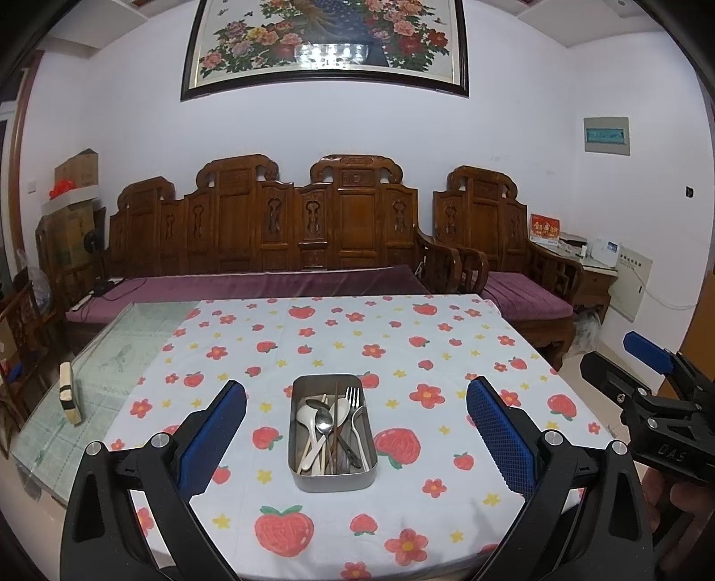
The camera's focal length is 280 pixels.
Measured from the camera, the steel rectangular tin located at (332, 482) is 309 mm away.
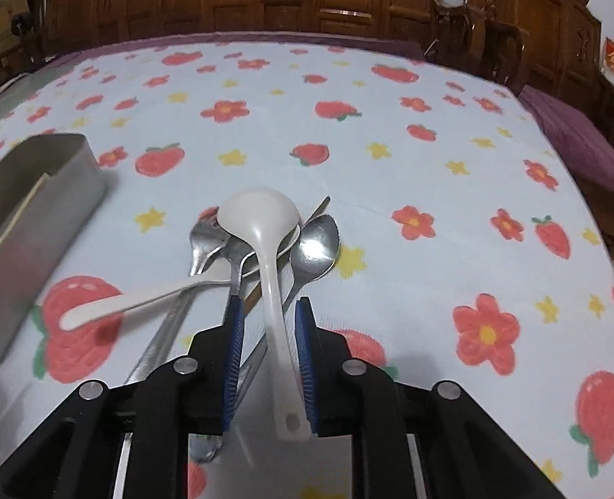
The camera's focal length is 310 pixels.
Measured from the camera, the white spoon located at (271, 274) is 175 mm away.
